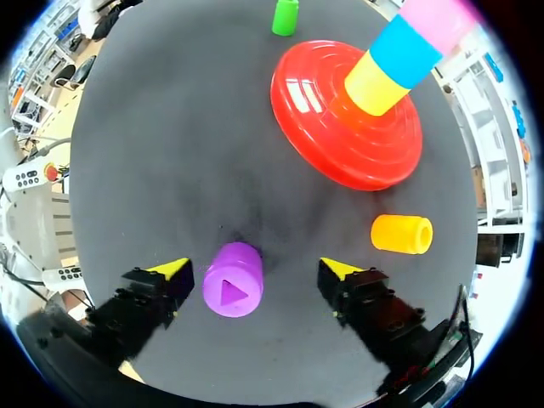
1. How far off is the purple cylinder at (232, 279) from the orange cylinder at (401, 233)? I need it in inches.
Approx. 4.6 inches
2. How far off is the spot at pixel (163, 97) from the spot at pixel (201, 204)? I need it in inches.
Approx. 4.6 inches
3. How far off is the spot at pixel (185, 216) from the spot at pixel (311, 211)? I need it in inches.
Approx. 3.8 inches
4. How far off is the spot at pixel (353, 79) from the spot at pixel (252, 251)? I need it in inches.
Approx. 6.1 inches
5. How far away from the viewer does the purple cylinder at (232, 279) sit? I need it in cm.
Approx. 7.8 centimeters
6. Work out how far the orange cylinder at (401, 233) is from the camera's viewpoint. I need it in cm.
Approx. 9.9 centimeters
